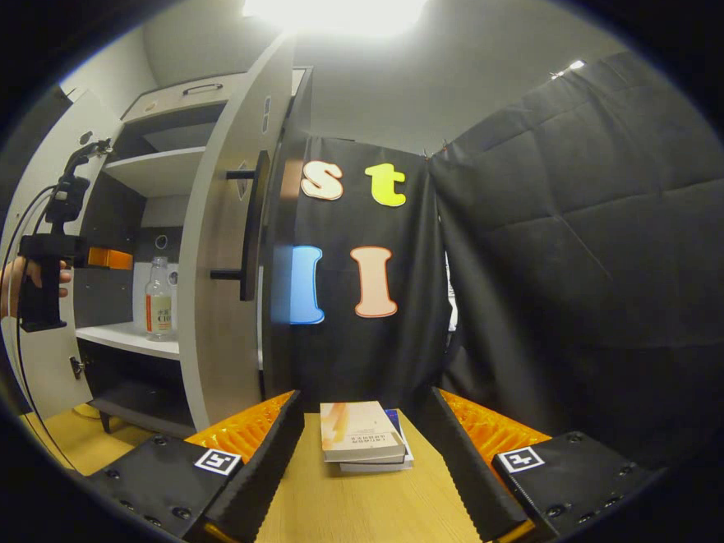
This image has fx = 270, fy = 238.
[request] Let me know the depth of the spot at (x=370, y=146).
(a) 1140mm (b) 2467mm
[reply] (a)
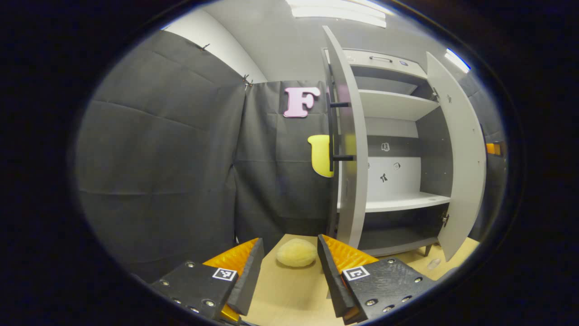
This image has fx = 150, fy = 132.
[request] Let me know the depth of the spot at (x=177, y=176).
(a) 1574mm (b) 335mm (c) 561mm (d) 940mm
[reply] (c)
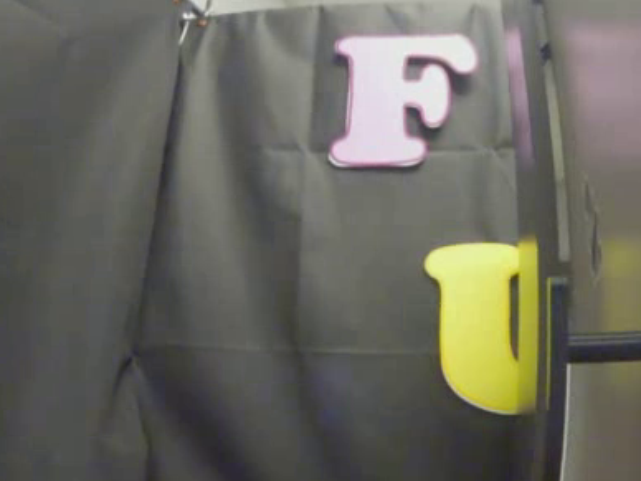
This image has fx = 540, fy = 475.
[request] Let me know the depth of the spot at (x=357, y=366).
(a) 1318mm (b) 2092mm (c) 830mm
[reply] (c)
